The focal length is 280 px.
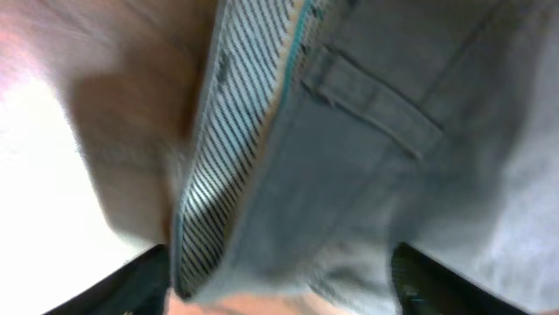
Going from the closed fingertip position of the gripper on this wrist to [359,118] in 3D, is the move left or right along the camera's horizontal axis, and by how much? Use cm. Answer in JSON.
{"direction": "right", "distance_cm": 2.7}

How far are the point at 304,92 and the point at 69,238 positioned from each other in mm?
87

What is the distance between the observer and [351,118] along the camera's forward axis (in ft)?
0.31

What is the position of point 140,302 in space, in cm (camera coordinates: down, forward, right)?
(3.9, 7.6, -3.9)

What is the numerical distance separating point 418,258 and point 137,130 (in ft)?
0.28

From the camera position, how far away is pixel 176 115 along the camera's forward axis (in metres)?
0.08

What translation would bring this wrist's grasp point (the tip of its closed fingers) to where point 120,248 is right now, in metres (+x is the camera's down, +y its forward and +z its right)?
(-0.003, 0.000, -0.054)

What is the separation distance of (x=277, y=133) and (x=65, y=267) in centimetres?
8.3

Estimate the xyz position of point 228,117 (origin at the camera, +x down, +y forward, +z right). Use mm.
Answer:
(-12, 82, -16)

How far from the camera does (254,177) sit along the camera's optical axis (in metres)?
0.09

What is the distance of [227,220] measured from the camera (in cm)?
9.8

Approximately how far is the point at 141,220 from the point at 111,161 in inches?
0.91

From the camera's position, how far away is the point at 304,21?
76 millimetres

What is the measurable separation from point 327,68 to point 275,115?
2.1cm

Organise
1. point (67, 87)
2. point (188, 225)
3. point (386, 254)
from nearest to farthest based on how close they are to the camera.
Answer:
point (67, 87)
point (188, 225)
point (386, 254)

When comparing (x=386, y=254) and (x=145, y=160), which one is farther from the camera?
(x=386, y=254)

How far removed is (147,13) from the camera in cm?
6.7

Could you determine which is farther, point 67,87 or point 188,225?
point 188,225

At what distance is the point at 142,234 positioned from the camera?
9.5 cm

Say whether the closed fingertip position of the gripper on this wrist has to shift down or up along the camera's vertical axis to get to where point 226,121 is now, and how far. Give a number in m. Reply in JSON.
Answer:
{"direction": "up", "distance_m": 0.044}

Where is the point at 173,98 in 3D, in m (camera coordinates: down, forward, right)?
(-0.016, 0.078, -0.030)

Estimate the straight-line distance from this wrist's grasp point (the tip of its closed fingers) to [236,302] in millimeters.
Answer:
46

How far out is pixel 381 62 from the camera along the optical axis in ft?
0.29

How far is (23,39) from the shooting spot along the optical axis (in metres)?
0.06

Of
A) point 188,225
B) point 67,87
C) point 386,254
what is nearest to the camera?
point 67,87

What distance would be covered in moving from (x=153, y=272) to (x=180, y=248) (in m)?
0.01
